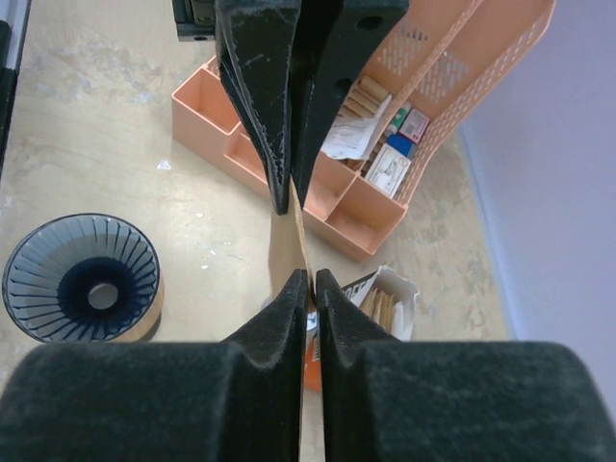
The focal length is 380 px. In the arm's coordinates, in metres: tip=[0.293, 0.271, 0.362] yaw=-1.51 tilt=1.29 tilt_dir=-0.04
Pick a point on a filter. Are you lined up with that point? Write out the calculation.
Filter: pixel (286, 252)
Spot straight below the gripper: (216, 348)
Gap right in the image: about -0.005 m, after correcting for the viewing angle (in raw pixels, the point is right of the landing spot)
Gap up in the image: about 0.015 m
Image right, in the arm's axes = (cos(yaw), sin(yaw)) = (cos(-1.51), sin(-1.51)) = (0.061, -0.998)
Image up, in the arm's axes = (-sin(yaw), cos(yaw)) = (0.998, 0.061)
Move = gap right * image right + gap up * image up = -0.005 * (0.061, -0.998) + 0.015 * (0.998, 0.061) = (0.015, 0.006) m
New position = tip + move = (0.293, 0.271) + (0.015, 0.006) = (0.308, 0.277) m
Distance to move = sqrt(0.015^2 + 0.006^2) = 0.016 m
Lined up (within 0.02 m)? 0.016 < 0.02, so yes
